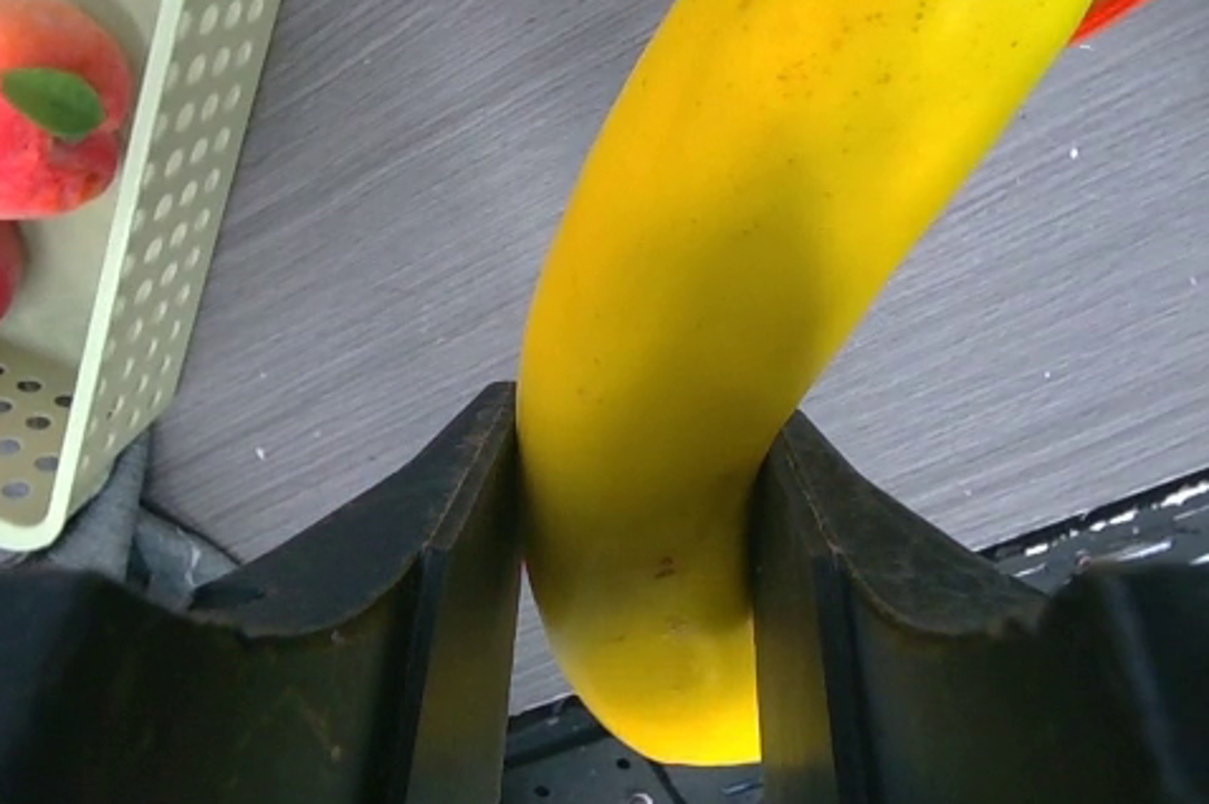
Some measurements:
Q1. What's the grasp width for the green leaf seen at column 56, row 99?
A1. 0.017 metres

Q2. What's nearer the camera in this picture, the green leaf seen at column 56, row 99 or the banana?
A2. The banana

